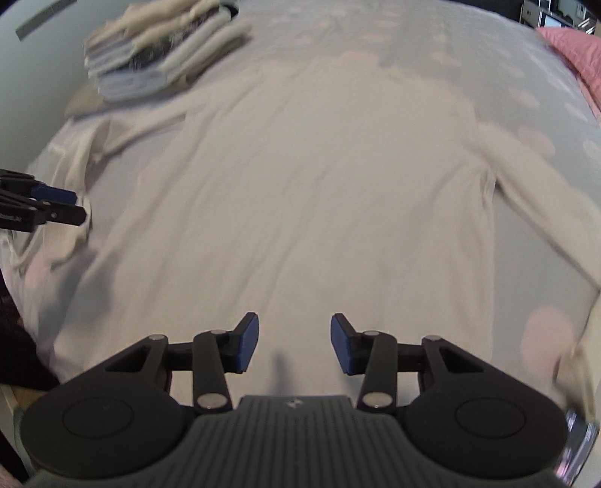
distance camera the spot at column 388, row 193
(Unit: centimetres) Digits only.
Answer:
26.9
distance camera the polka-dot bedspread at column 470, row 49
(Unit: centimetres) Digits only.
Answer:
44.8
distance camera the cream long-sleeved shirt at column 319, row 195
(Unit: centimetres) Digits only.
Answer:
27.8
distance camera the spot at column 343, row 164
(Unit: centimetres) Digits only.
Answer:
29.5
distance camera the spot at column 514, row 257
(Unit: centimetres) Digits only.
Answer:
21.4
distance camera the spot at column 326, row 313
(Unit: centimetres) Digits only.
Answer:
22.1
